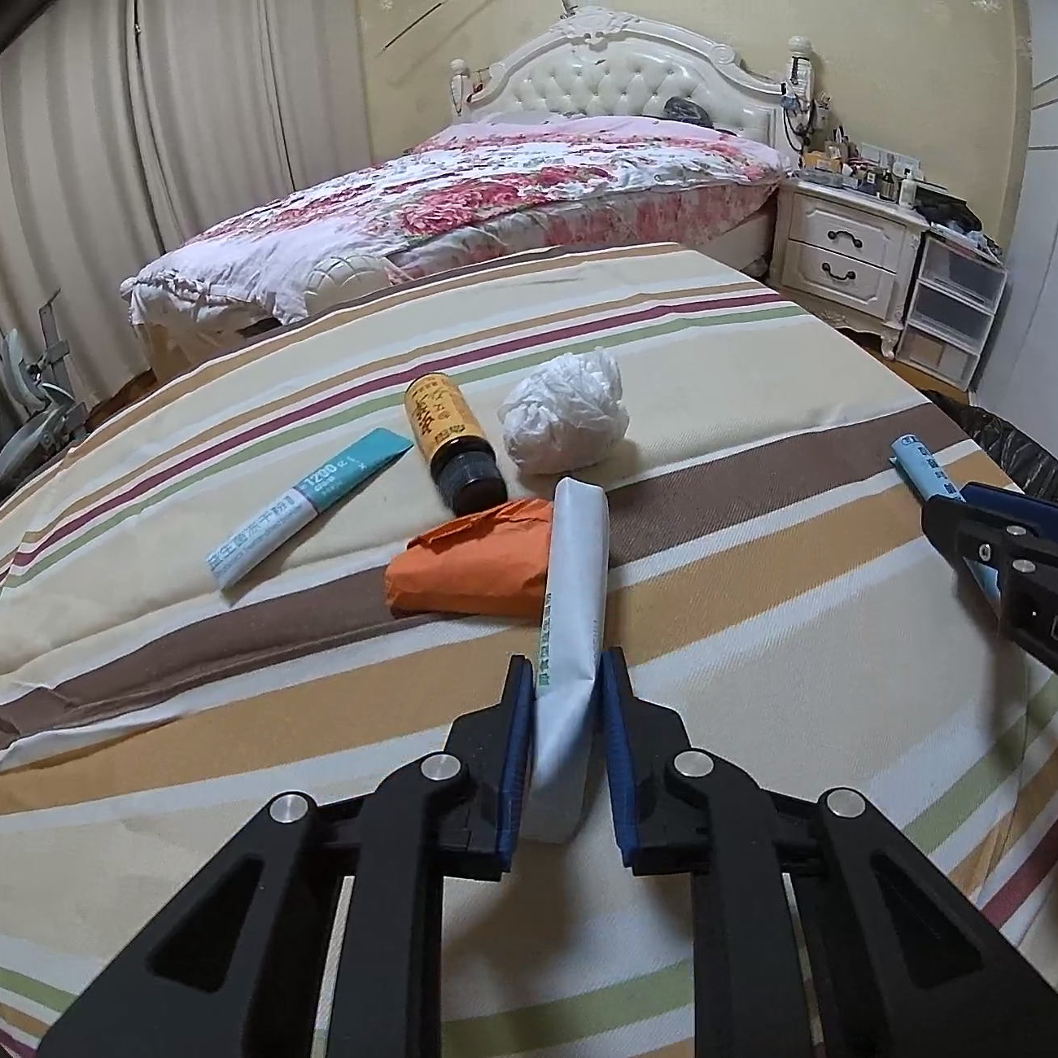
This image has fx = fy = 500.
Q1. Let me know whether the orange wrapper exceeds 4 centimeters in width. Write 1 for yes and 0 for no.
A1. 0

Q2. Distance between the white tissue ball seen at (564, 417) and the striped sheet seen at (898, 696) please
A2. Around 13.1 centimeters

